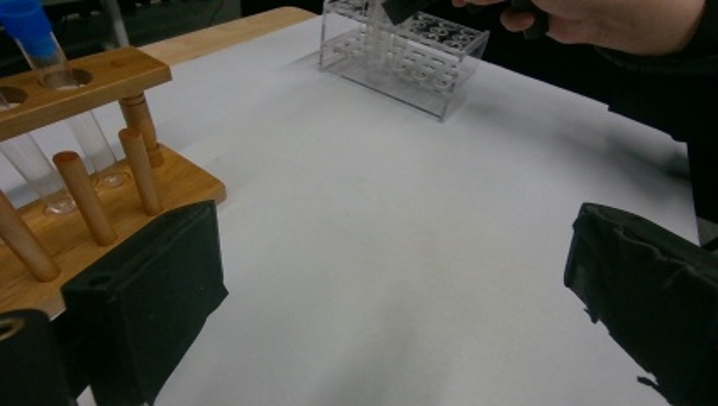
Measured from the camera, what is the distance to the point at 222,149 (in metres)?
0.293

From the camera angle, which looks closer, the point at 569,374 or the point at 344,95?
the point at 569,374

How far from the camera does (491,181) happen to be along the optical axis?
31.4 cm

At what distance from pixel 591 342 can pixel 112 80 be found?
303 millimetres

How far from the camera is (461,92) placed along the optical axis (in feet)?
1.404

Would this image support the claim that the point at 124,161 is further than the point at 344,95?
No

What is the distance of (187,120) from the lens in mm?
313

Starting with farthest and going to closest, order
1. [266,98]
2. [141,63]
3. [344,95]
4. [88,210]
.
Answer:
[344,95], [266,98], [141,63], [88,210]

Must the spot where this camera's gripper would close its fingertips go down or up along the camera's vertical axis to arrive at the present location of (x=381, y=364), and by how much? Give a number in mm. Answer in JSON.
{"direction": "down", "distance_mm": 77}

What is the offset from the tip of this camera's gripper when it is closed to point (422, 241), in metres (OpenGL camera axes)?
(0.034, -0.020, -0.142)

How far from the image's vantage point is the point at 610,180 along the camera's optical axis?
0.341m

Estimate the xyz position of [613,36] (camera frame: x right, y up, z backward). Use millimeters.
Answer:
(213, 138, -302)

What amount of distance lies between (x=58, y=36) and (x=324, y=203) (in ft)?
6.520

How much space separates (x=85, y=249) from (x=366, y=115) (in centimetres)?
25.3

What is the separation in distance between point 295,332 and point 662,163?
1.348ft

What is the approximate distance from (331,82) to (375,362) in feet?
0.998

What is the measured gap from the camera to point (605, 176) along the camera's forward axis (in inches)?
13.57

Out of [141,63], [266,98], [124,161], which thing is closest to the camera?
[141,63]

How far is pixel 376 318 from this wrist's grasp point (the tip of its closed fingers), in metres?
0.111

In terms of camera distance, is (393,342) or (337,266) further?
(337,266)

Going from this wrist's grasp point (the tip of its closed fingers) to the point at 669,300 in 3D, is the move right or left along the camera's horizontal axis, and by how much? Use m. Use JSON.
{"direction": "right", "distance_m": 0.043}

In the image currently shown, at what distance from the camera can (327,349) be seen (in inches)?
7.50

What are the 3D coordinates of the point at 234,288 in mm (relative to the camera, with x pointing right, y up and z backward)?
(-70, -48, -207)

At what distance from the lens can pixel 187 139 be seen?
296mm

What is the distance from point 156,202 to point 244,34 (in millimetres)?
376

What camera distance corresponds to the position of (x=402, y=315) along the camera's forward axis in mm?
210

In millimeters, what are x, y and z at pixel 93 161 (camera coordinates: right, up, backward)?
(-154, 24, -213)
